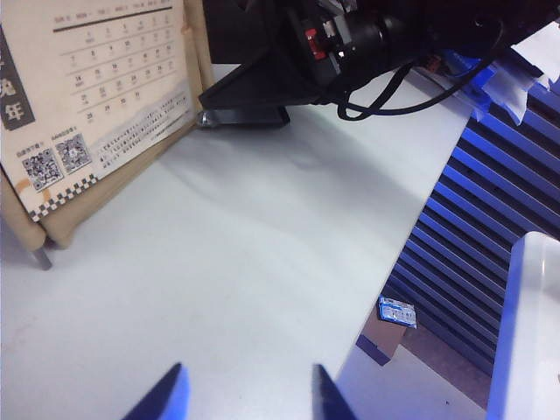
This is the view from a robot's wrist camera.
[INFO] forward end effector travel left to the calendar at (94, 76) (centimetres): 16.9
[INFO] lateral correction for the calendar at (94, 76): left
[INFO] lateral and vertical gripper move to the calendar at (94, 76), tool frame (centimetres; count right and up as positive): (-10.2, 3.6)
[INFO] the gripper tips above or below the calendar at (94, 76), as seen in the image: below
